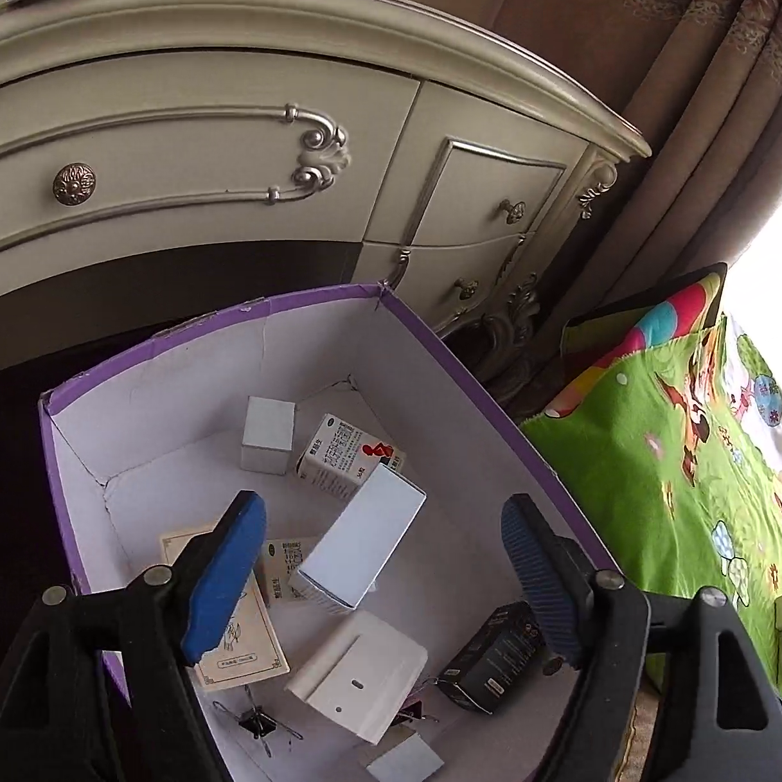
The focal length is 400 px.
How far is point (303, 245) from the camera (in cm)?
30.2
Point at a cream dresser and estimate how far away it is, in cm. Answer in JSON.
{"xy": [195, 140], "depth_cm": 18.7}
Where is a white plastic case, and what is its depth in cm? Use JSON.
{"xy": [357, 676], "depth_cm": 19.1}
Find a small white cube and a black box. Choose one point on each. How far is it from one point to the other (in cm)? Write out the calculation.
Small white cube: pixel (267, 435), depth ≈ 25.7 cm
Black box: pixel (491, 657), depth ≈ 21.6 cm
Difference in the image plane ≈ 21.2 cm
Depth difference = 25.7 − 21.6 = 4.1 cm
Straight-line distance = √(difference in the image plane² + depth difference²) = √(21.2² + 4.1²) = 21.6 cm
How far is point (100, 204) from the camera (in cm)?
18.3
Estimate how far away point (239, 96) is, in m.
0.176
